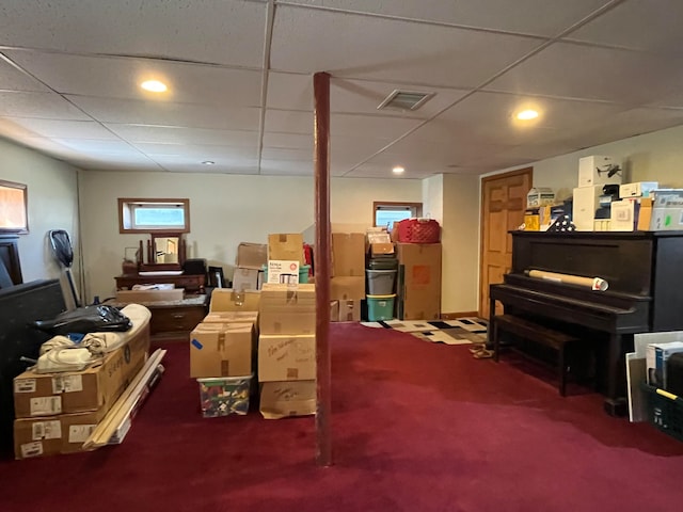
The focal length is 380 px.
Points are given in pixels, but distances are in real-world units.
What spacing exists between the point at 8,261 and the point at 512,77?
4.40 metres

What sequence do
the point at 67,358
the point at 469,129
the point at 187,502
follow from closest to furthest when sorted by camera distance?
the point at 187,502 < the point at 67,358 < the point at 469,129

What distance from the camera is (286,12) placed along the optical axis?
143 centimetres

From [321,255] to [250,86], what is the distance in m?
1.07

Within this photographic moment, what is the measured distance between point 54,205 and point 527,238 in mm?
5312

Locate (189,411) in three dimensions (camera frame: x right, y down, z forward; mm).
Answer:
(-1080, 1102, 2691)

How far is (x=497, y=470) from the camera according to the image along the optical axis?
2.03m

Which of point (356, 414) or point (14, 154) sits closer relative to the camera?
point (356, 414)

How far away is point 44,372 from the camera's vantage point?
7.09 feet

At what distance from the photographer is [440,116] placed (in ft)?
9.02

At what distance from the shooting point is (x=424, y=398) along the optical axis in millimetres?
2912

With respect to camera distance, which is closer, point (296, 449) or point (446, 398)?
point (296, 449)

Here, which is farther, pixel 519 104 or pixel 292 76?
pixel 519 104

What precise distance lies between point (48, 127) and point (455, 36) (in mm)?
3177

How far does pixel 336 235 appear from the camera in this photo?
5.31 meters

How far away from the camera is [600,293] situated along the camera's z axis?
2.83 m

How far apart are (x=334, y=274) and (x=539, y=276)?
2.63 meters

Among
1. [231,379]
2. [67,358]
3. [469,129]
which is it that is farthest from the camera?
[469,129]

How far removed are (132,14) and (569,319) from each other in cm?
328

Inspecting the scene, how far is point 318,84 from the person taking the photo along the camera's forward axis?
199cm

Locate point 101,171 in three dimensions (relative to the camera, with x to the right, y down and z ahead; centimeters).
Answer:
(-331, -117, 524)

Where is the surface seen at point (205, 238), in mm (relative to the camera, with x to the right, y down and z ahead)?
(-2003, -259, 5582)

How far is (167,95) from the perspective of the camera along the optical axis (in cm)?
232
